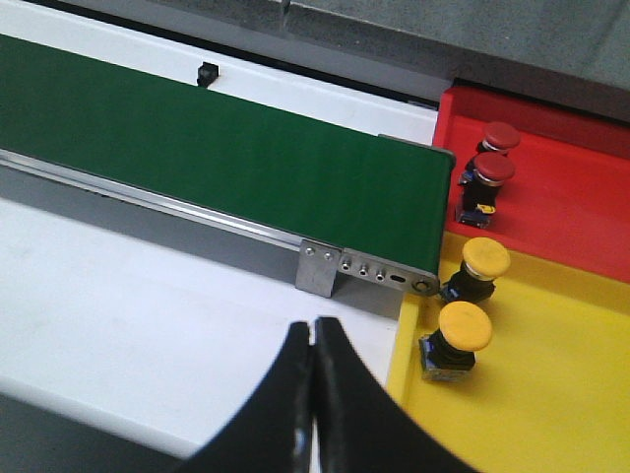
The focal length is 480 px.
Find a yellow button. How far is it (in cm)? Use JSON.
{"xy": [465, 322], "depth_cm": 34.4}
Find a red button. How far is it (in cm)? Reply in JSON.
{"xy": [495, 167], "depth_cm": 45.8}
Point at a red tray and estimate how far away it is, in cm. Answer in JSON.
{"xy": [563, 209], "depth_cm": 54.0}
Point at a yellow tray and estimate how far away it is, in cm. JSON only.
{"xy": [541, 404], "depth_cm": 39.0}
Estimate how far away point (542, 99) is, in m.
0.582
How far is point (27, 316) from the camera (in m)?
0.393
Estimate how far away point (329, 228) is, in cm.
39.6
